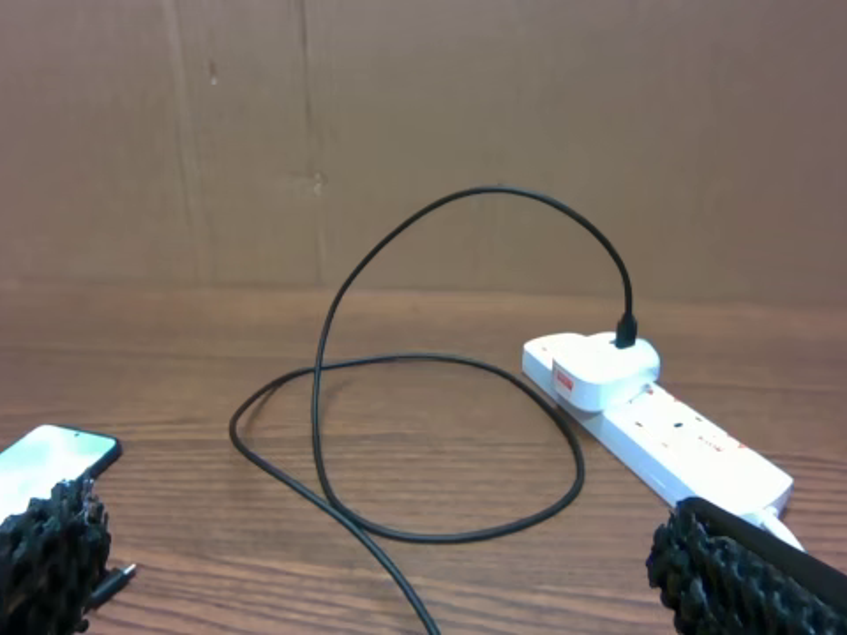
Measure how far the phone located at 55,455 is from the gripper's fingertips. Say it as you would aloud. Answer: Fifteen inches
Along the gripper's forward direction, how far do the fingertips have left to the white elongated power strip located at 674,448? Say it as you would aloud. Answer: Eight inches
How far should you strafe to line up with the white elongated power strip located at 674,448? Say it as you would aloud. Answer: Right seven inches
